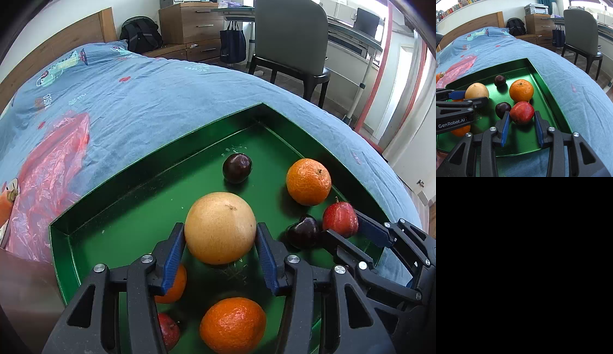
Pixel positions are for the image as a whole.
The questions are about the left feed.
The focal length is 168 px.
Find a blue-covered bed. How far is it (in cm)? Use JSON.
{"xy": [142, 103], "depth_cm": 25.9}
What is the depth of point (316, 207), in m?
0.148
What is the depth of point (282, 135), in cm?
19.5
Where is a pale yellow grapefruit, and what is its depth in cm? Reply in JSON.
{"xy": [220, 227], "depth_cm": 9.6}
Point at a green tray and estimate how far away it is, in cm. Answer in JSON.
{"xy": [114, 201], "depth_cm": 15.4}
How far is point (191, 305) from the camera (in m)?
0.106
